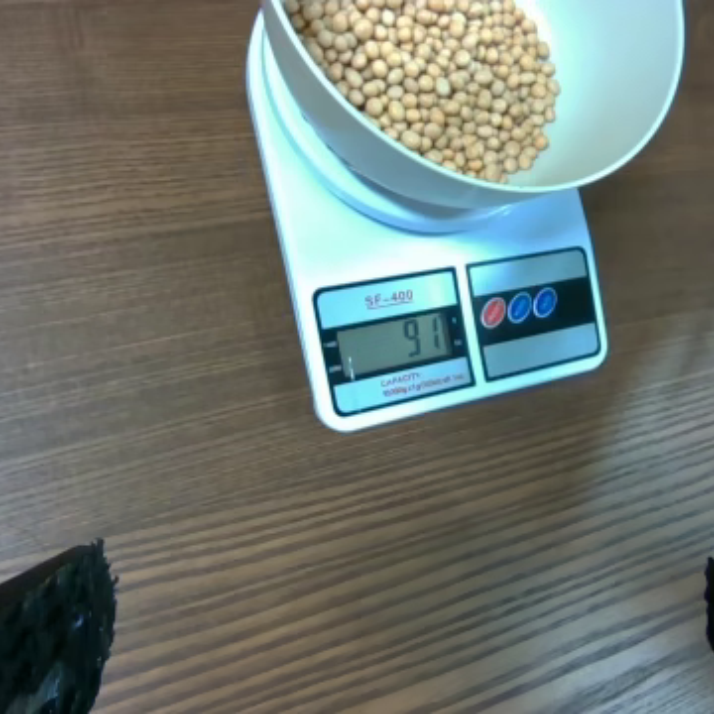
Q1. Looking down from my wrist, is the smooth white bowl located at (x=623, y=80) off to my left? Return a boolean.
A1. false

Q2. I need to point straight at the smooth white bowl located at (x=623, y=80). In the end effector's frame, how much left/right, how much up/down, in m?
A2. right 0.083 metres and up 0.059 metres

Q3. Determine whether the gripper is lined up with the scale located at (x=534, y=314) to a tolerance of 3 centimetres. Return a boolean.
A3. false

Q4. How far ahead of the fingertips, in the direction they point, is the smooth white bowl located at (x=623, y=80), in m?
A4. around 0.224 metres

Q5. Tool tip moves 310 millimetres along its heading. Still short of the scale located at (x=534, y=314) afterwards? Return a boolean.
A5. false

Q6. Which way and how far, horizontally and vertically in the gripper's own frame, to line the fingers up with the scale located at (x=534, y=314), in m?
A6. right 0.052 metres and down 0.045 metres

